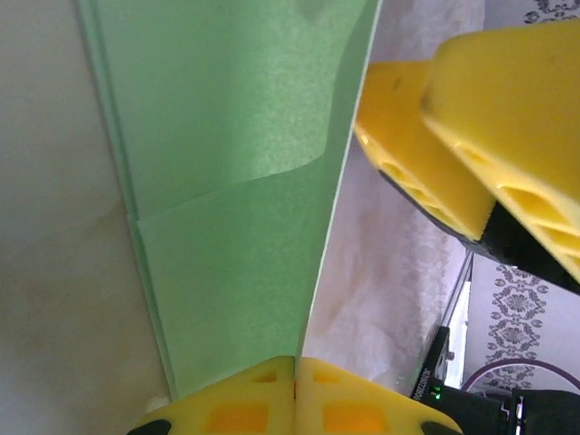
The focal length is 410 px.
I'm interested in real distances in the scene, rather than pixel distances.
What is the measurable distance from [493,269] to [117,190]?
0.627m

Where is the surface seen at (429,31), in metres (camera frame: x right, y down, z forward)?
(0.087, -0.116, 0.253)

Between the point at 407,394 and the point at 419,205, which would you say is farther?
the point at 407,394

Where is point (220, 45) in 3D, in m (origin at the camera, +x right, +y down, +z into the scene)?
(-0.015, -0.038, 0.089)

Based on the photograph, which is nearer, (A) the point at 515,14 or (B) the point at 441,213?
(B) the point at 441,213

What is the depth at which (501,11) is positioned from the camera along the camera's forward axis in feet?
1.575

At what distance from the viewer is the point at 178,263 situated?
0.090m

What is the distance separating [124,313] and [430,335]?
35.7 cm

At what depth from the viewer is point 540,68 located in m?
0.064

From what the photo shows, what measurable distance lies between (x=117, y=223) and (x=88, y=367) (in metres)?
0.027

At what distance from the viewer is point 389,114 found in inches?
4.34

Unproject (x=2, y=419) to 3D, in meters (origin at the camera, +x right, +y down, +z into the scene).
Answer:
(-0.045, 0.031, 0.061)

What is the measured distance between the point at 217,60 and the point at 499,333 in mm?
674

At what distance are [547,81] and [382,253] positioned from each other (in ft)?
0.527

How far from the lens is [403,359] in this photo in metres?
0.293

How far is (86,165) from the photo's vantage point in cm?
7.0

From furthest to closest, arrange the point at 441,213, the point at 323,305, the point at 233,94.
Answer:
the point at 323,305 → the point at 441,213 → the point at 233,94

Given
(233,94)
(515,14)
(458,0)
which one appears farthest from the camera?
(515,14)

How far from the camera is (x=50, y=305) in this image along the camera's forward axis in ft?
0.218

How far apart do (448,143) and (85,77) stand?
6.5 cm

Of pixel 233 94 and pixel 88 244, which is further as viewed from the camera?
pixel 233 94

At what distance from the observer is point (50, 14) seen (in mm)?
62

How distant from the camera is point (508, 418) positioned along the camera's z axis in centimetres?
31.7
